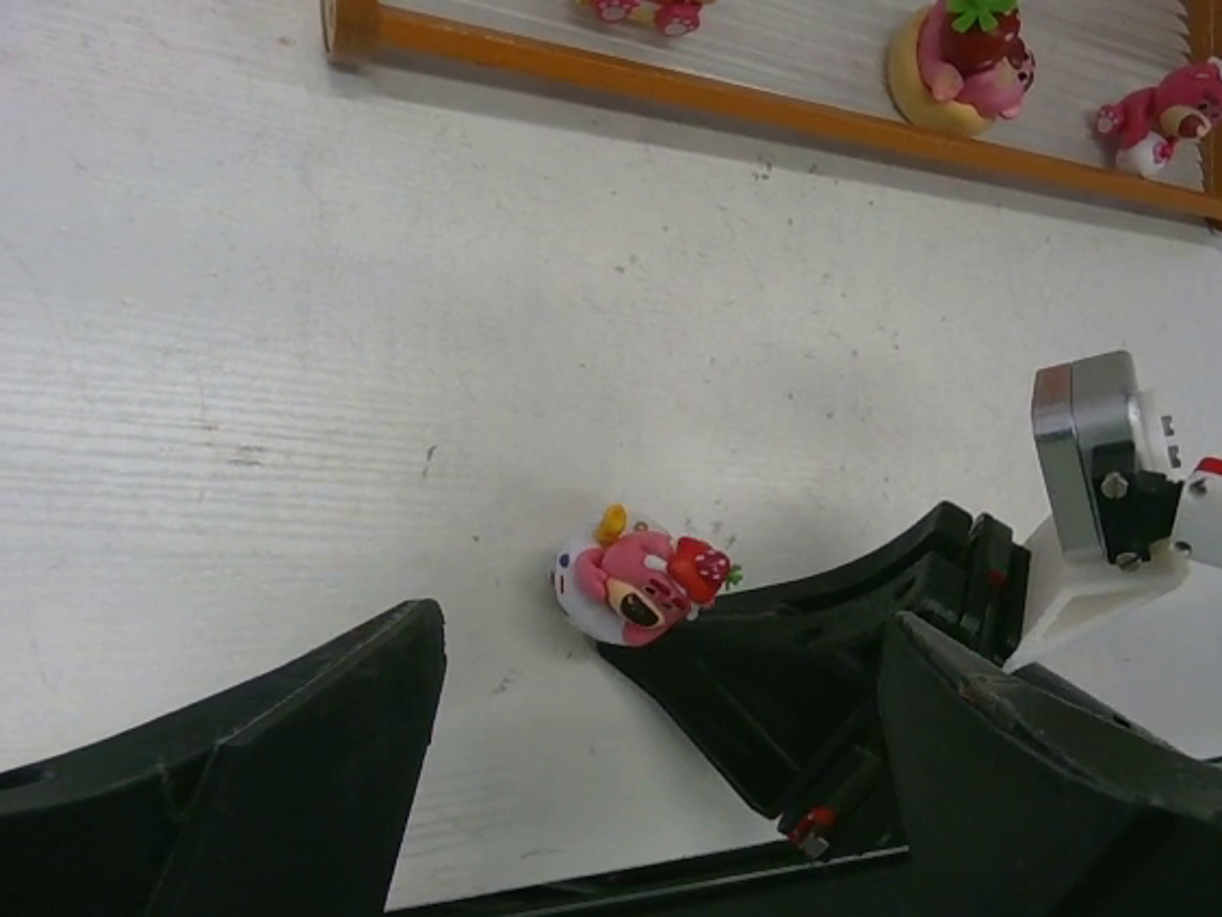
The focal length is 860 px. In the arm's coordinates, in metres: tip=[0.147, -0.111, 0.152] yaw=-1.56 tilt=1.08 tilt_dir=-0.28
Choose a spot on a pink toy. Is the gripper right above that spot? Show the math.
Pink toy: pixel (1179, 109)
Where the gripper would land: (464, 628)
Error right in the image ≈ 0.323 m
Error up in the image ≈ 0.256 m
Image right, in the arm's axes = (cos(yaw), sin(yaw)) = (cos(-1.56), sin(-1.56)) = (0.011, -1.000)
Image up, in the arm's axes = (-sin(yaw), cos(yaw)) = (1.000, 0.011)
Move = error right × image right + error up × image up = 0.323 × (0.011, -1.000) + 0.256 × (1.000, 0.011) = (0.260, -0.320) m
Target = tip + move = (0.147, -0.111) + (0.260, -0.320) = (0.407, -0.431) m
Distance to move = √(0.260² + (-0.320)²) = 0.412 m
Lined up (within 0.02 m)? 0.412 ≥ 0.02, so no
